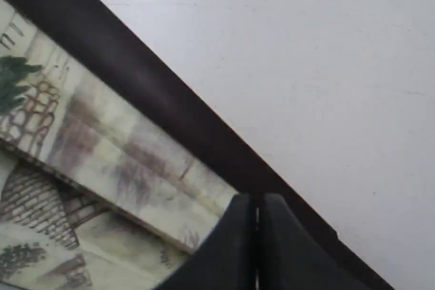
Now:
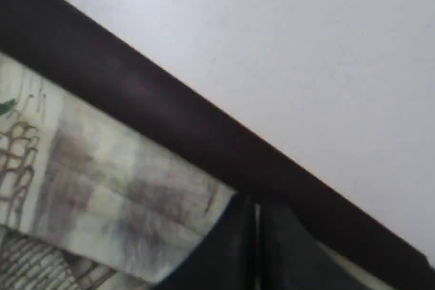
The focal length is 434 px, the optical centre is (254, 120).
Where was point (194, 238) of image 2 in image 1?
[173, 190]
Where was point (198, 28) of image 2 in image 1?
[201, 32]
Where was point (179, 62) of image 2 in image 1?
[183, 54]
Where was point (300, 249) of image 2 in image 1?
on the gripper
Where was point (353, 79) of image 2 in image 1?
[308, 87]
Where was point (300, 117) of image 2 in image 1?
[267, 108]
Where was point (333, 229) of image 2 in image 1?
[279, 193]
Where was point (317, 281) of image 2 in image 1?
on the gripper
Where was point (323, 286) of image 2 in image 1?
on the gripper
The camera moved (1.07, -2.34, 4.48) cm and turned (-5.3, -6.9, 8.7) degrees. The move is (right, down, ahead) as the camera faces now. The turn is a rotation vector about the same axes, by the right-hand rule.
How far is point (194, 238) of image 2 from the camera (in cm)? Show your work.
Match in image 1: (173, 190)
Lens distortion: small
Corrected for the turn = (173, 190) rotated by (5.3, 6.9, -8.7) degrees = (235, 156)
Disparity in y = 156 - 238 = -82 px
Pixels from centre = 156 - 120 = 36 px
Depth = (focal length * move down - pixels from centre * move ahead) / disparity = (434 * (-2.34) - 36 * 4.48) / (-82) = (-1015.56 - 161.28) / (-82) = -1176.84 / (-82) = 14.4 cm
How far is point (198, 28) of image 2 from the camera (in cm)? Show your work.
Match in image 1: (201, 32)
Lens distortion: small
Corrected for the turn = (201, 32) rotated by (5.3, 6.9, -8.7) degrees = (237, -4)
Disparity in x = 237 - 198 = 39 px
Pixels from centre = 237 - 254 = -17 px
Depth = (focal length * move right - pixels from centre * move ahead) / disparity = (434 * 1.07 - (-17) * 4.48) / 39 = (464.38 - (-76.16)) / 39 = 540.54 / 39 = 13.9 cm
